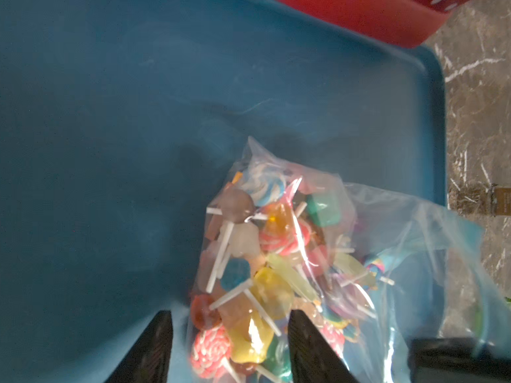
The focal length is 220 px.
Operator: To get my fingers lined up with the blue tray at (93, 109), which way and how far do I move sideways? (in millimetres) Tell me briefly.
Robot: 56 millimeters left, roughly.
Operator: Along the approach direction, how far must the gripper still advance to reach the blue tray? (in millimetres) Tell me briefly.
Robot: 34 millimeters or so.
Operator: In the end effector frame, what up/down move lines me up with the blue tray? (in millimetres) Tell me briefly.
Robot: Offset is 77 millimeters up.
